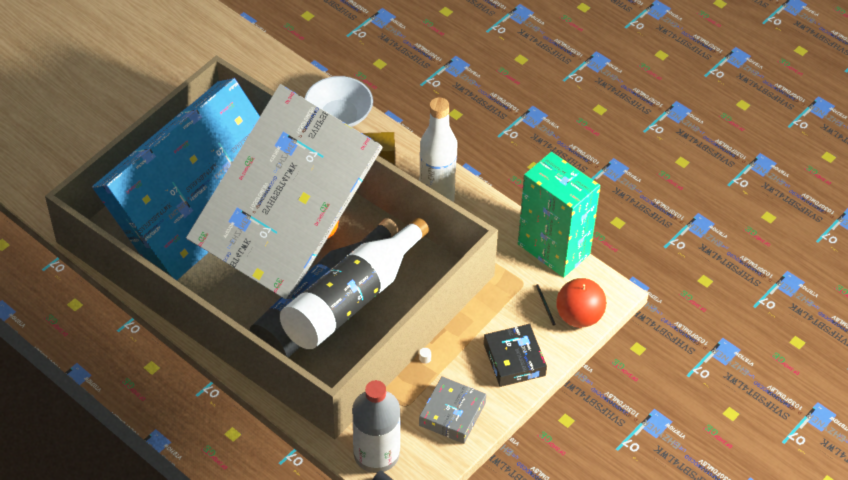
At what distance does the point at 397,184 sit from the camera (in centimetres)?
283.2

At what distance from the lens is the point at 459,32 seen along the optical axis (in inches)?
176.85

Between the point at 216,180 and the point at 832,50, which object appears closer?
the point at 216,180

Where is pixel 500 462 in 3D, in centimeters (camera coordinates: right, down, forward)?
(16.3, 47.3, 370.7)

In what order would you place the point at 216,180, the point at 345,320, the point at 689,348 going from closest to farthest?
the point at 345,320 < the point at 216,180 < the point at 689,348

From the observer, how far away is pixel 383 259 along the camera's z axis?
8.848 feet

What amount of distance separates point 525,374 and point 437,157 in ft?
1.260

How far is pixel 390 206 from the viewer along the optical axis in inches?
113.83

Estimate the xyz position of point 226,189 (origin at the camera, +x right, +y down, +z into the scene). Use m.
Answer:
(-0.301, -0.077, 2.662)

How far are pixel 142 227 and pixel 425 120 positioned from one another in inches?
64.89

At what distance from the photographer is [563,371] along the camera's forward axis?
272.5 cm

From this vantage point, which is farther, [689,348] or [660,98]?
[660,98]

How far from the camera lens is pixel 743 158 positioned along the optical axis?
4.242 m

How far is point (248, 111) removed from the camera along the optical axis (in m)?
2.863

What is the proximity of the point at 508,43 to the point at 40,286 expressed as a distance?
1.343 metres

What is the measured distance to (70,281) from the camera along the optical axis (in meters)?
3.985

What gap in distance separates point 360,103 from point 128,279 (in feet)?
1.797
